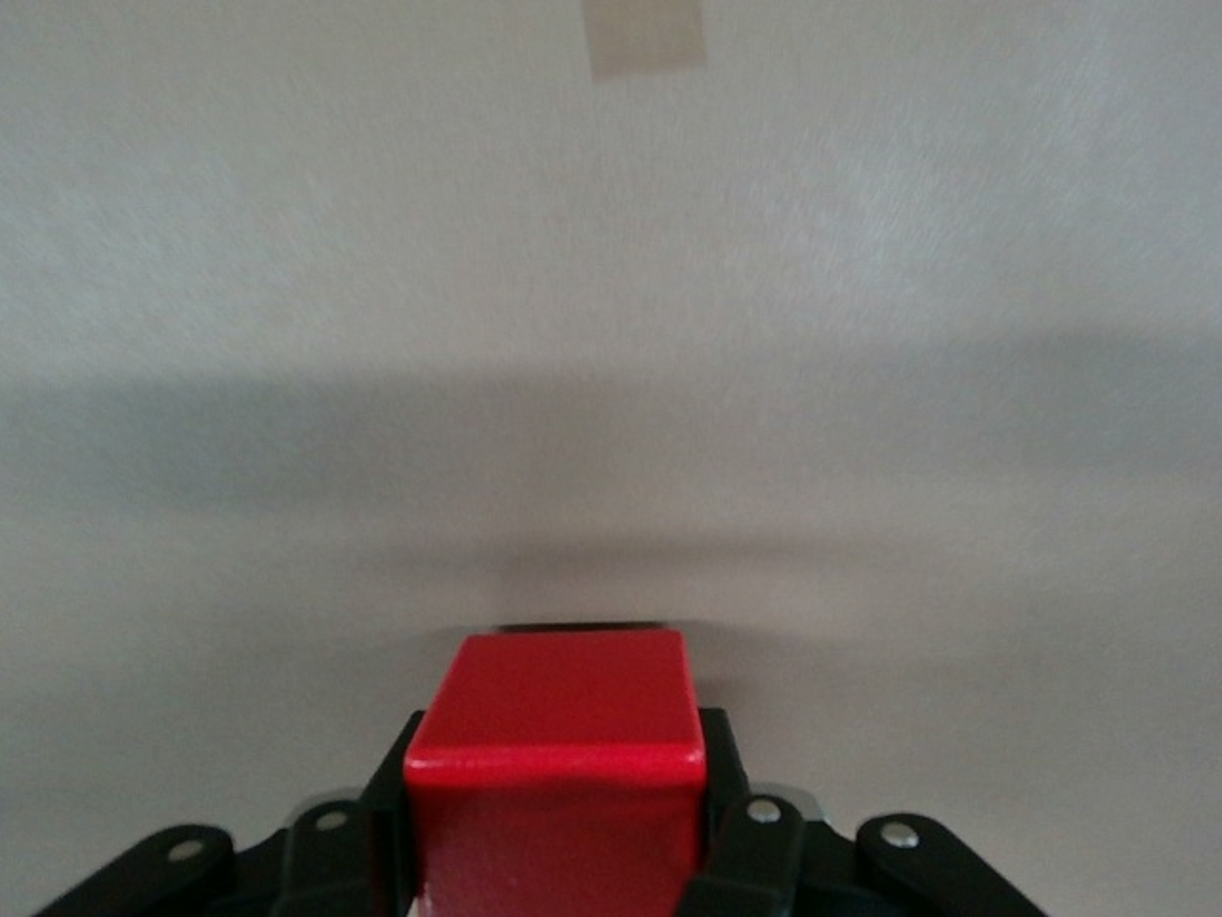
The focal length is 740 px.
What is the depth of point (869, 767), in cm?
17.6
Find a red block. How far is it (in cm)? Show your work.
Location: (554, 765)
Opposite edges: (405, 772), (705, 772)
Span in pixels = 705 - 405 = 300 px
Real span ≈ 4.9 cm
Depth = focal length × real span / span in pixels = 740 × 4.9 / 300 = 12.1 cm
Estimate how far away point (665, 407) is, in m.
0.16
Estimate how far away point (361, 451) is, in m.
0.16
